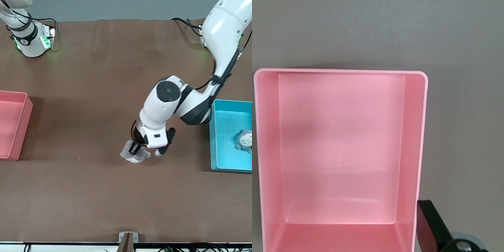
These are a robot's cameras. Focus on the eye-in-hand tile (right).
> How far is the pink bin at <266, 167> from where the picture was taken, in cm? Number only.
44.5
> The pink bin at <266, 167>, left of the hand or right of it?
left
